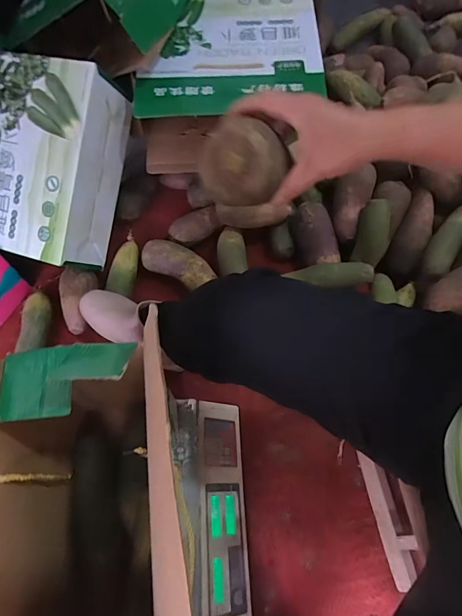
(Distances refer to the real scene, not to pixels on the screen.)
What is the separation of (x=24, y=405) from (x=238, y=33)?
790 millimetres

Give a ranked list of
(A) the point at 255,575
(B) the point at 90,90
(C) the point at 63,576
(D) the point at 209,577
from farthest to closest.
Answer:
(B) the point at 90,90 > (A) the point at 255,575 > (D) the point at 209,577 > (C) the point at 63,576

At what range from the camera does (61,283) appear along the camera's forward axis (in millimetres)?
763

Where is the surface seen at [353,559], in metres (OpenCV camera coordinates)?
(0.197, 0.406, 0.590)

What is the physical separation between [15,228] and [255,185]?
1.850 ft

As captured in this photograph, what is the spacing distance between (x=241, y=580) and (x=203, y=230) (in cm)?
63.8

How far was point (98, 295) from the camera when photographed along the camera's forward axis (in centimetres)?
70.7

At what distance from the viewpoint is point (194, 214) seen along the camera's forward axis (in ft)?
2.572

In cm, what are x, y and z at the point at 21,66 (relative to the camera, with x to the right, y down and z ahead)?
(-37.3, -42.8, 66.9)

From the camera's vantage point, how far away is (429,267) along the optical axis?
71.6 centimetres

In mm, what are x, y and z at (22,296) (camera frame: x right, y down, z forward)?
(-445, -24, 784)

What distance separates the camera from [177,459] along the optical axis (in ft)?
1.823

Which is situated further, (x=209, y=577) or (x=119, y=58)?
(x=119, y=58)

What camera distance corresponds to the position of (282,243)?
2.695ft

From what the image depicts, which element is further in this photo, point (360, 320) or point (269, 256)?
point (269, 256)

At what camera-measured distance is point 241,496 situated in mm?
621

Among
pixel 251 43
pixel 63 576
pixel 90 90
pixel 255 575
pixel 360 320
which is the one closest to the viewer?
pixel 360 320

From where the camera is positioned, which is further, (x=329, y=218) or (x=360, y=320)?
(x=329, y=218)

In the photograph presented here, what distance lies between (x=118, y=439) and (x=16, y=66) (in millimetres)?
675

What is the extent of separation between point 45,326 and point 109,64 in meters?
0.611

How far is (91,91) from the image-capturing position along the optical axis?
648mm

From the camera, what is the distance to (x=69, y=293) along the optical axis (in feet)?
2.435

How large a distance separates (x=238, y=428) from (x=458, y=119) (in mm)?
543
